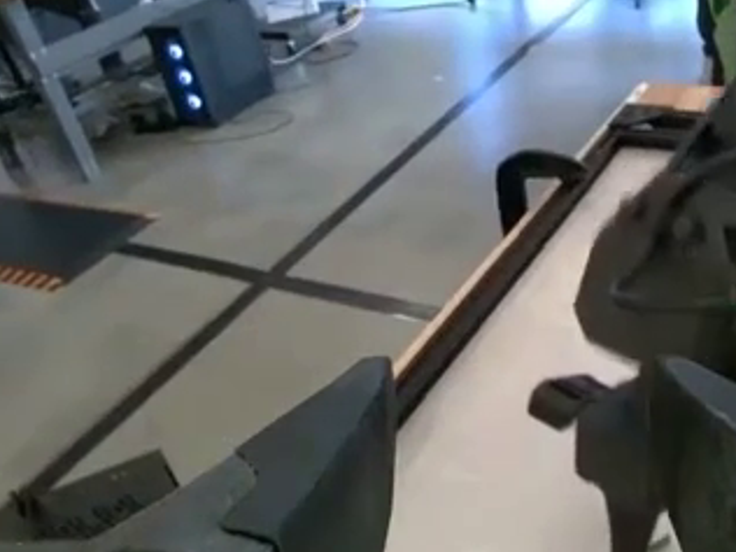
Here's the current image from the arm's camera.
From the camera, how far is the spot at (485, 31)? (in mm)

3932

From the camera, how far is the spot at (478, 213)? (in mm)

2485

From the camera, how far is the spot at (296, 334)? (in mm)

2149

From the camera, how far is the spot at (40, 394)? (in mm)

2195

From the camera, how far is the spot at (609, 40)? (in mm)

3507

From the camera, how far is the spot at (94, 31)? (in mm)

3267

